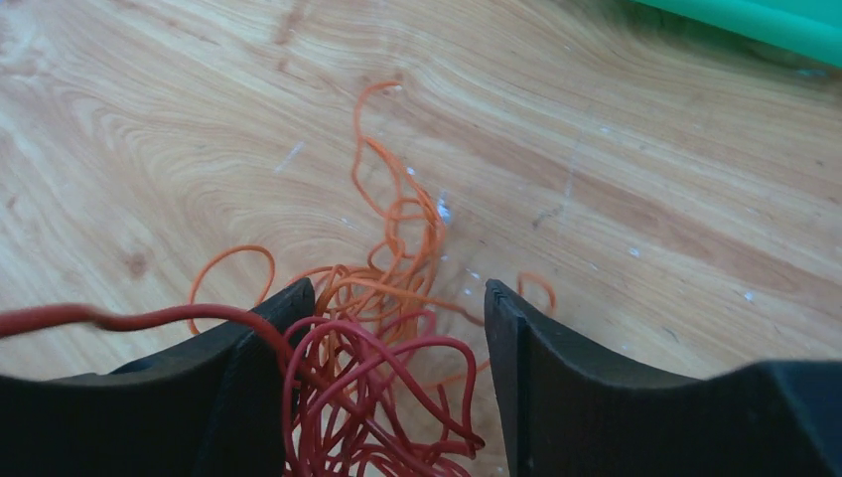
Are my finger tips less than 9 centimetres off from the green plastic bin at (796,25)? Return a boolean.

False

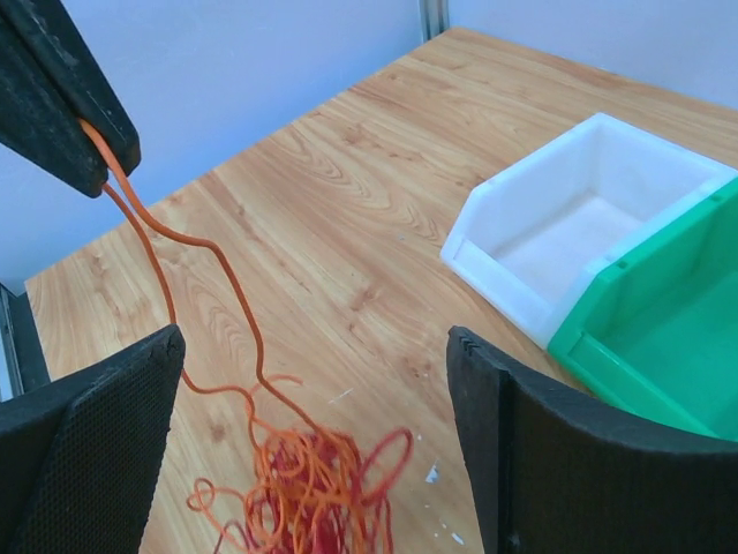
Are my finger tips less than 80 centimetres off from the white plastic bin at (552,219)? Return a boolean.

True

